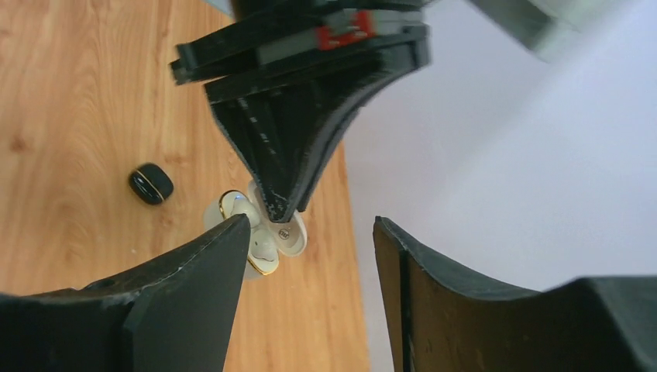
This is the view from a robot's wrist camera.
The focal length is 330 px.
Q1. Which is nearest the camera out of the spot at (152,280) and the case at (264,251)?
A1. Of the spot at (152,280) and the case at (264,251), the shallower in depth is the spot at (152,280).

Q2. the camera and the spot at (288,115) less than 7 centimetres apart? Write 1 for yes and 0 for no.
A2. 0

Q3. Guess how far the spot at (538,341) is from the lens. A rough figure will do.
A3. The spot at (538,341) appears at a camera distance of 4 centimetres.

